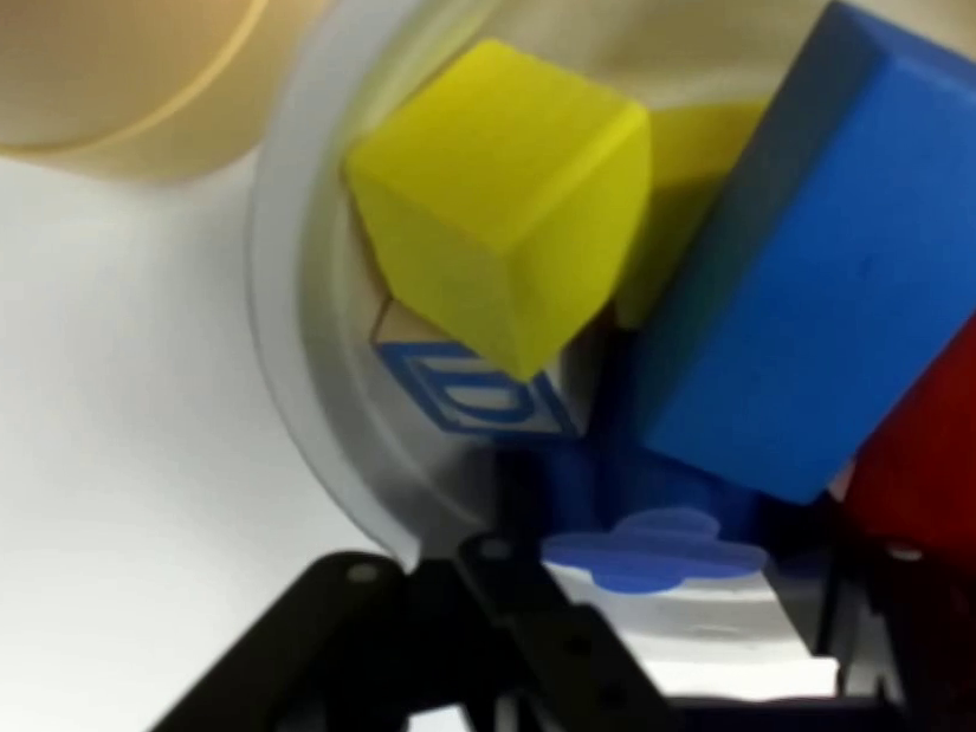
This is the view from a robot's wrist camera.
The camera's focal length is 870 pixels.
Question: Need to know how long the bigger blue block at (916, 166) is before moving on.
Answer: 63 millimeters

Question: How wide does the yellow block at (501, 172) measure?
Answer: 41 millimeters

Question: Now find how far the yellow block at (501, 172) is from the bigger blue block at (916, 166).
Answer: 52 millimeters

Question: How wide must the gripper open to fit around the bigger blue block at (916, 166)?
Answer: 35 millimeters

